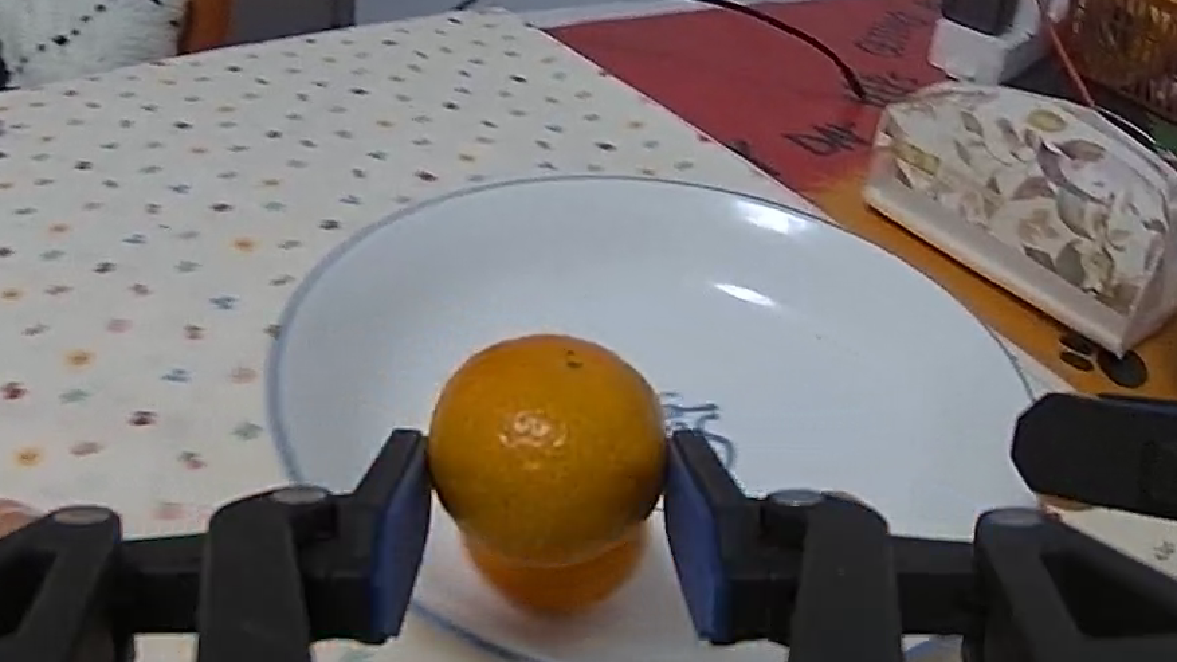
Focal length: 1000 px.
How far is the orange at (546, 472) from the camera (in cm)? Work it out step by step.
Actual size ~ 3.4 cm
Endpoints: (544, 567), (550, 334)
Size in pixels = sqrt((550 - 544)**2 + (567 - 334)**2) = 233 px
Depth = focal length * actual size / size in pixels = 1000 * 3.4 / 233 = 14.6 cm
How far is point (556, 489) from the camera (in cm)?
13.5
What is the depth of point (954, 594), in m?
0.095
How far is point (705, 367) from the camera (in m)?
0.310
